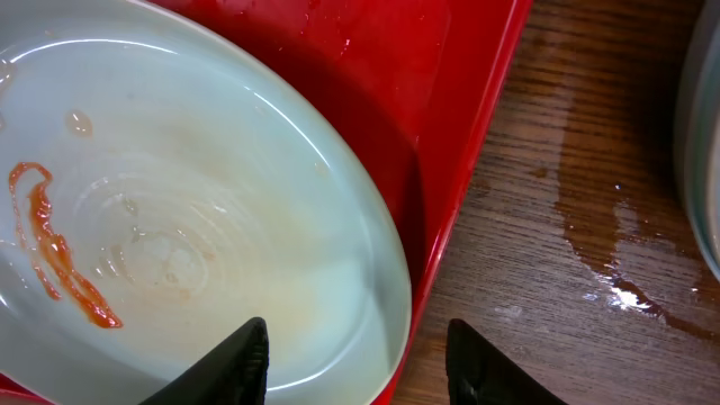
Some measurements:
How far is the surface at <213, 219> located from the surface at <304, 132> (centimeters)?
4.9 cm
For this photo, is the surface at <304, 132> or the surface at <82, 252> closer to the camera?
The surface at <304, 132>
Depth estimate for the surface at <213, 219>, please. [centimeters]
12.6 cm
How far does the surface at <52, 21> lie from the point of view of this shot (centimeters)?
10.0 cm
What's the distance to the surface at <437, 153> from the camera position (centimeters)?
10.9 cm
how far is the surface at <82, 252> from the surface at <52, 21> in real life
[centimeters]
8.5 cm
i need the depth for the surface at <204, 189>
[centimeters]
12.1 cm
